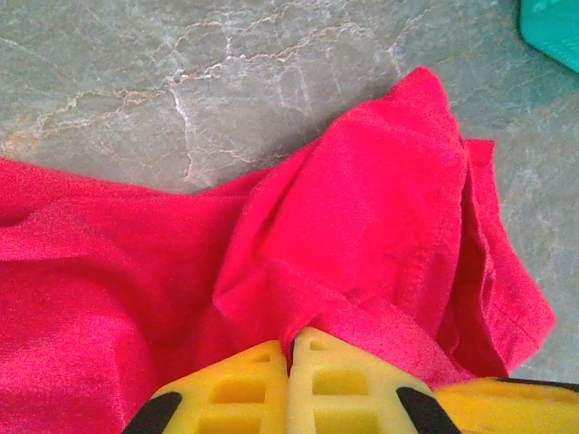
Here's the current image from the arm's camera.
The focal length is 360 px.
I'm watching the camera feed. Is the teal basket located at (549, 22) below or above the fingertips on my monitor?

above

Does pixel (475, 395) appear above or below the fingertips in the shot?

below

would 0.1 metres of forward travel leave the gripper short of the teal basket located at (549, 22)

yes

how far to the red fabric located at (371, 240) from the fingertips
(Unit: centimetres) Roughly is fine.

about 10 centimetres

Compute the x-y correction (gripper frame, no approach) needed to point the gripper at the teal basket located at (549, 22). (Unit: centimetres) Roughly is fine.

right by 21 centimetres; up by 9 centimetres

